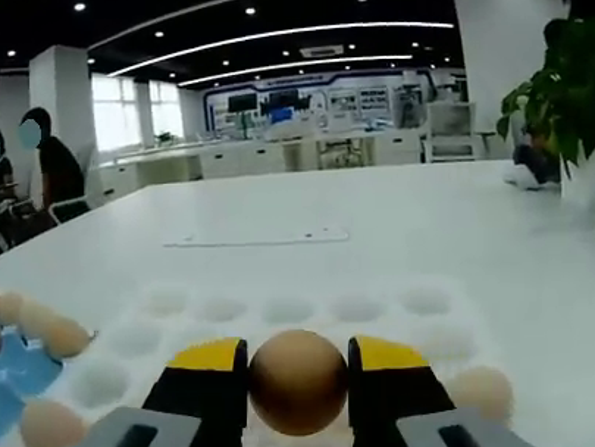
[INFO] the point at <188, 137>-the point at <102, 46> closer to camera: The point at <102, 46>.
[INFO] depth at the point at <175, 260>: 0.42 m.
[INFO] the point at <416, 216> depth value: 0.50 m.
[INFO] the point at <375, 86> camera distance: 4.94 m.
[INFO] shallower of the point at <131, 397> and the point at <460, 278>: The point at <131, 397>.
